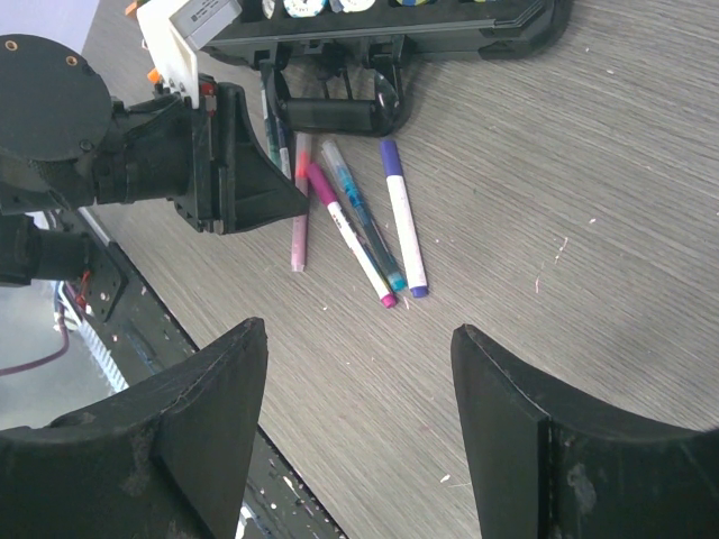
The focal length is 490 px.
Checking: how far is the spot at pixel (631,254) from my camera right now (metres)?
about 0.275 m
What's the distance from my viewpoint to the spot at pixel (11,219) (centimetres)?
about 52.5 cm
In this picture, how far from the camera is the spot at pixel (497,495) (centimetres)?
about 9.8 cm
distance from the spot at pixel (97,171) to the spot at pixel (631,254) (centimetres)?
about 31.2 cm
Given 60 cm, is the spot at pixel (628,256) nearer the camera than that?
yes
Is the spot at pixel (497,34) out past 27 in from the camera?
no
